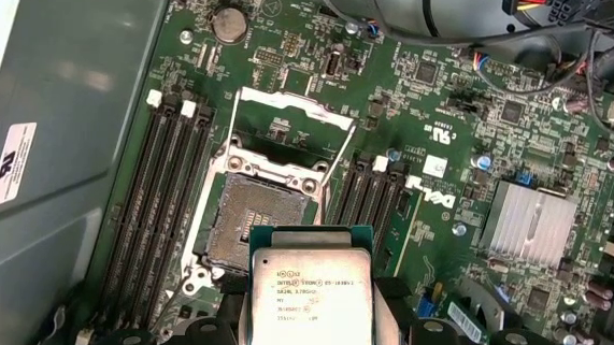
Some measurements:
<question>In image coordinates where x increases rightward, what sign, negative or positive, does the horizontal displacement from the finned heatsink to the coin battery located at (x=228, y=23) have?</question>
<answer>negative</answer>
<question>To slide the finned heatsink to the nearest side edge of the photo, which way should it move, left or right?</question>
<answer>right</answer>
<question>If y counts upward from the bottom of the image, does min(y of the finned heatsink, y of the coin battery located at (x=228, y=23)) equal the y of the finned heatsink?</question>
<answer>yes</answer>
